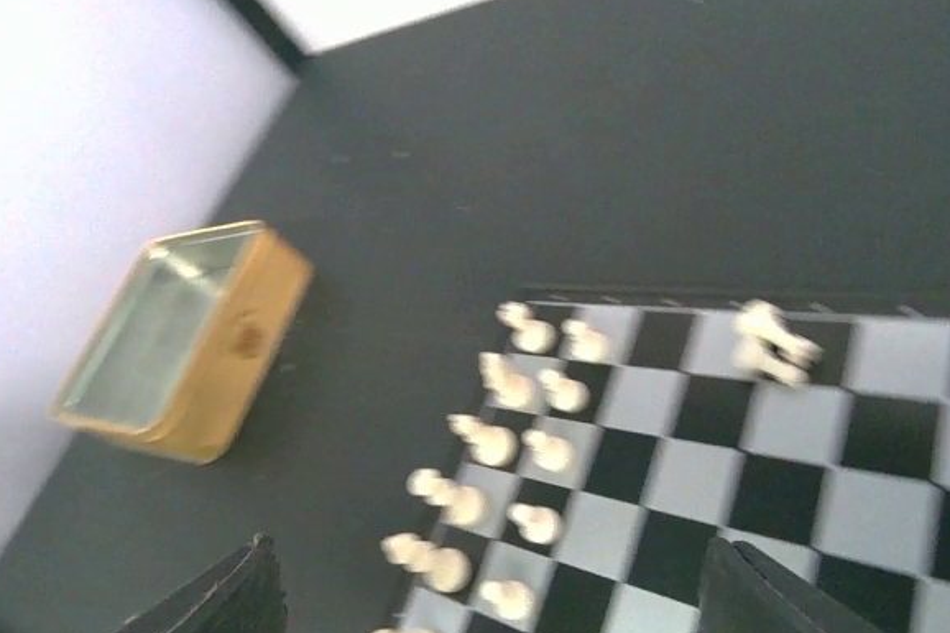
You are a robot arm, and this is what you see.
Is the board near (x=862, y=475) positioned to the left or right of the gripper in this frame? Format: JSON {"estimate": "right"}
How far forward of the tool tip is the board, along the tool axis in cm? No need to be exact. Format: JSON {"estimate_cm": 12}
